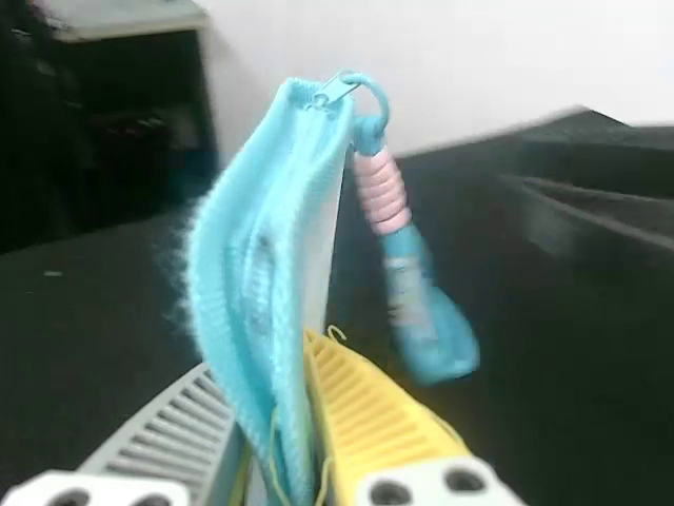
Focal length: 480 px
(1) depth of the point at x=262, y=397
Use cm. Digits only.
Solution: 9.8
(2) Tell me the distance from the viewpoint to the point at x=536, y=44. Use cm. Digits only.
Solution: 73.8
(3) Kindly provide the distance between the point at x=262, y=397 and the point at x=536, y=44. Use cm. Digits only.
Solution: 79.9
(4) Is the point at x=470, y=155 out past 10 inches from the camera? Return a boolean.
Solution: True
